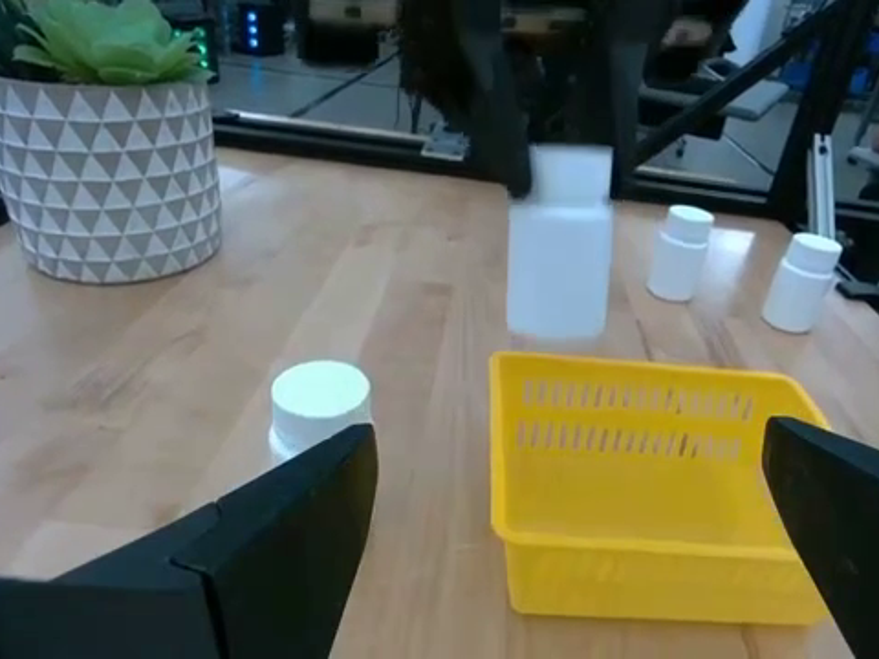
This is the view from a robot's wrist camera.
Suppose the picture is rotated 270 degrees counterclockwise. Is the yellow basket at (660, 465) then in the top or bottom half? Answer in JSON.
Answer:
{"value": "bottom"}
Swiping the round white cap at (321, 387) toward the gripper: left or right, from the camera's view? Answer in JSON.
Answer:
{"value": "right"}
